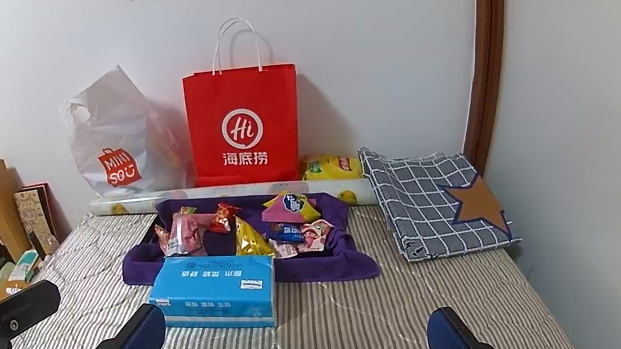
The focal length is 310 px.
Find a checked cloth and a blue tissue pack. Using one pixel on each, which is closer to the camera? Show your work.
Checked cloth: at (432, 199), depth ~ 57.9 cm
Blue tissue pack: at (215, 289), depth ~ 35.4 cm
Compare the depths: 35.4 < 57.9
Closer: blue tissue pack
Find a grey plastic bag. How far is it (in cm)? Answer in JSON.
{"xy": [115, 139], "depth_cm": 53.9}
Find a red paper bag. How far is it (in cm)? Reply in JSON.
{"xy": [243, 126], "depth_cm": 59.7}
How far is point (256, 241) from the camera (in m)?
0.461
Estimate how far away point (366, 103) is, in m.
0.682
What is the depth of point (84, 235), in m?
0.555
